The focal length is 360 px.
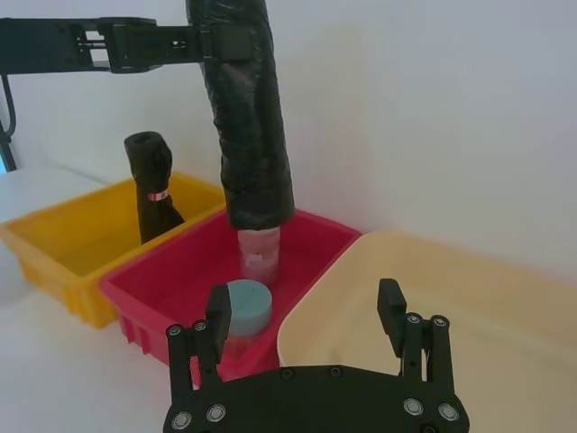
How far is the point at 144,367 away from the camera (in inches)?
13.32

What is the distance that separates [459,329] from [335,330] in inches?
5.58

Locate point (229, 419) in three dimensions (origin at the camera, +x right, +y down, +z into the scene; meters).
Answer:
(-0.017, 0.057, 0.099)

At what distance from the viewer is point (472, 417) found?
12.34 inches

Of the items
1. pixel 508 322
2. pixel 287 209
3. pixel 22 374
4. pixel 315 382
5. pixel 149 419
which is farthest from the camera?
pixel 508 322

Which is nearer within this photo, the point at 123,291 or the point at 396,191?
the point at 123,291

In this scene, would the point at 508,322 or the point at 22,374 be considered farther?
the point at 508,322

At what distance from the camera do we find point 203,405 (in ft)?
0.340

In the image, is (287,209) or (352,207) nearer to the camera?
(287,209)

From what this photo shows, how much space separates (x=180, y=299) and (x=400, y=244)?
269 millimetres

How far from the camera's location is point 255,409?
0.102m

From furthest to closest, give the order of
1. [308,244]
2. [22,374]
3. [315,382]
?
[308,244]
[22,374]
[315,382]

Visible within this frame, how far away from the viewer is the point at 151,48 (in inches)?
6.99

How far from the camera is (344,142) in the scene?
0.425 meters

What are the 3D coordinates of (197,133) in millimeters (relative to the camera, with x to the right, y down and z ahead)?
(-140, -126, 536)

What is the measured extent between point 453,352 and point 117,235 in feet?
1.529

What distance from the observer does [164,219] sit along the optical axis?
18.42 inches

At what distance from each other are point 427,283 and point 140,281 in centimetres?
33.0

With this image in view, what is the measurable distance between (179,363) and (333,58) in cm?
35.4

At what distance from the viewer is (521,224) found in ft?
1.174

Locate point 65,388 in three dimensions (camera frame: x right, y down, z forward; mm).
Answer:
(-204, 156, 319)

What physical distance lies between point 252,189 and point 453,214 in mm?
254

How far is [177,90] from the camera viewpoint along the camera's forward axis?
521 millimetres
